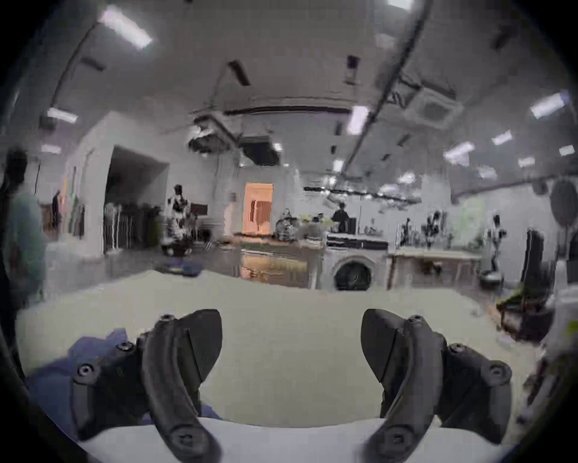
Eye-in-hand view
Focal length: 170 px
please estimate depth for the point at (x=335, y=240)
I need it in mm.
Somewhere near 1419 millimetres.

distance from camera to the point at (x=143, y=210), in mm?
3384 millimetres or so.

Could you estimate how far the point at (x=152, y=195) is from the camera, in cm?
388.8 centimetres, roughly.

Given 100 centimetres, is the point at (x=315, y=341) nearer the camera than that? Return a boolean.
True

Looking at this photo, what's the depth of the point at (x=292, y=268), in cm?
Around 170.5 centimetres.

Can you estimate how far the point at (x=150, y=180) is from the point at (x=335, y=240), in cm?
Around 541.4 centimetres.

